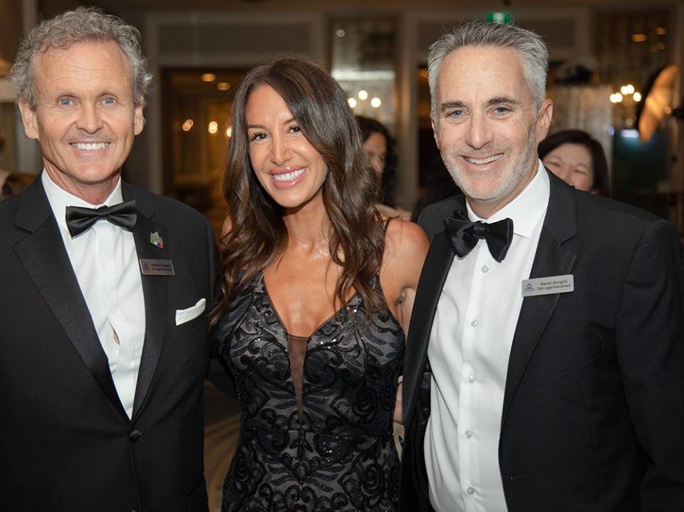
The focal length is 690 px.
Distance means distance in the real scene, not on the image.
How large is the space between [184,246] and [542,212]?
3.42 ft

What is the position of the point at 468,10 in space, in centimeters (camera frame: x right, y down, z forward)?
(167, -326, 920)

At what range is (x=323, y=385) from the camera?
2.12 meters

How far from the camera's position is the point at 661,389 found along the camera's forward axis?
157 cm

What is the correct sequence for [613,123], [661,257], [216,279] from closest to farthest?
[661,257] < [216,279] < [613,123]

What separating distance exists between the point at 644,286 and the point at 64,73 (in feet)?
4.90

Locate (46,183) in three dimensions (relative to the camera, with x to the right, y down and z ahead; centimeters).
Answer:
(-80, -20, 187)

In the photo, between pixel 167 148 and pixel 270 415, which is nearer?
pixel 270 415

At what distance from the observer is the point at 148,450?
6.03 ft

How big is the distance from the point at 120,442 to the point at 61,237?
55cm

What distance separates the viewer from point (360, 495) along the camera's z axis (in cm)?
210

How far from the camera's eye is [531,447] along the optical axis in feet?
5.44

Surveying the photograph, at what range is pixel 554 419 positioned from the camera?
5.35 ft

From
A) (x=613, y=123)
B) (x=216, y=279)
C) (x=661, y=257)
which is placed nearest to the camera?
(x=661, y=257)

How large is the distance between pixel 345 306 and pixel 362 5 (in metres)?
8.03

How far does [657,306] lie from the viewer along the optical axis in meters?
1.54

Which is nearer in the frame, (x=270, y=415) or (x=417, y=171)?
(x=270, y=415)

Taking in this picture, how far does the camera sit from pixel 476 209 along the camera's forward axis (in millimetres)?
1912

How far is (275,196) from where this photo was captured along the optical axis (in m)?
2.11

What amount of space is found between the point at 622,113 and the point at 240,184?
27.1ft

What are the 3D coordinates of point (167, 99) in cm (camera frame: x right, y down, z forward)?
(-254, -228, 1009)

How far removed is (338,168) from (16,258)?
0.99 meters

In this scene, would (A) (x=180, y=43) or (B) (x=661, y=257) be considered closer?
(B) (x=661, y=257)
